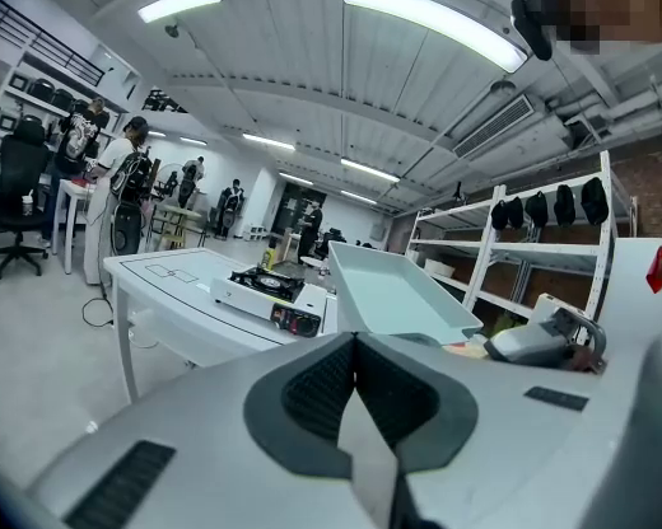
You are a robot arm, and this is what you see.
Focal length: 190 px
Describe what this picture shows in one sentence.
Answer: A wide-angle view from a gripper shows a bright white workshop with tables, shelving and several people standing in the background.
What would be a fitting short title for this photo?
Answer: Busy Robotics Workshop
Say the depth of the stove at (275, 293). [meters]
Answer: Around 0.57 meters
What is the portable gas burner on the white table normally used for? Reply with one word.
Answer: Cooking
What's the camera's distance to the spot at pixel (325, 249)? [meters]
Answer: Around 5.35 meters
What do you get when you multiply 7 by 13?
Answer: Multiplying 7 by 13 gives 91.
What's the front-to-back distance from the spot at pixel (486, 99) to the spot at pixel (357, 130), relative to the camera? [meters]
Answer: Around 1.63 meters
